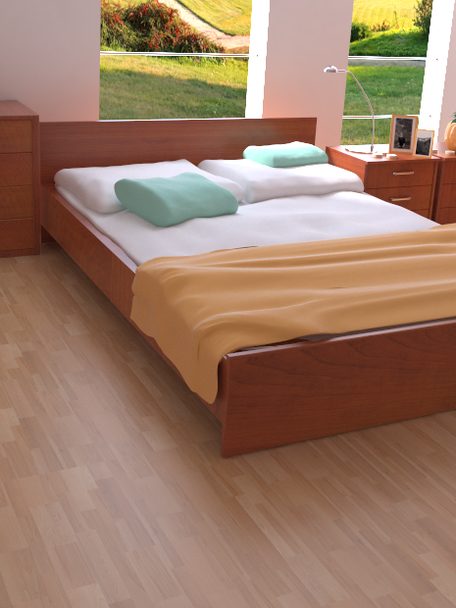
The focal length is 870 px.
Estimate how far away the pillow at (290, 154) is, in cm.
417.5
